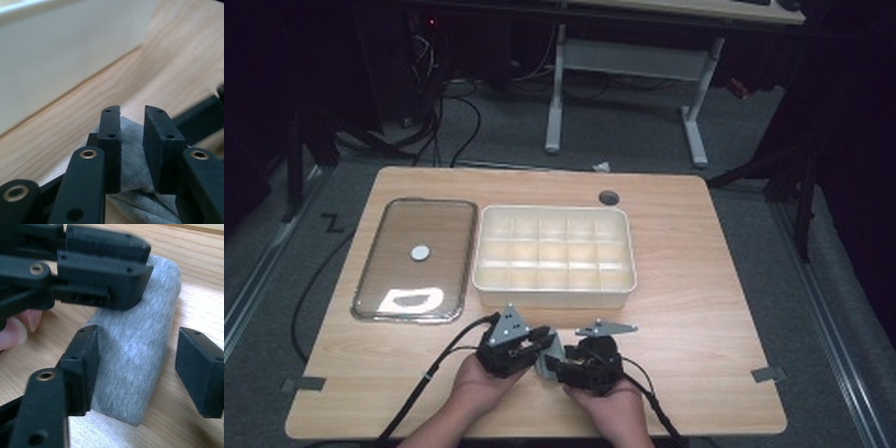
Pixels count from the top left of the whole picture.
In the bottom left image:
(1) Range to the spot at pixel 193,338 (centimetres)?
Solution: ~7.9 centimetres
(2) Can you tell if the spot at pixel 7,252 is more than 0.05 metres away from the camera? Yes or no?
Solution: Yes
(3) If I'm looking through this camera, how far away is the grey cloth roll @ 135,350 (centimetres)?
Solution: ~8.8 centimetres
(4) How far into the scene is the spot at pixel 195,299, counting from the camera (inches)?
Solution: ~4.7 inches
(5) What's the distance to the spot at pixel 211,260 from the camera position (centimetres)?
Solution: ~12.7 centimetres
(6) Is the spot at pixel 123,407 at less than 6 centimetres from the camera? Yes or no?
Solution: No
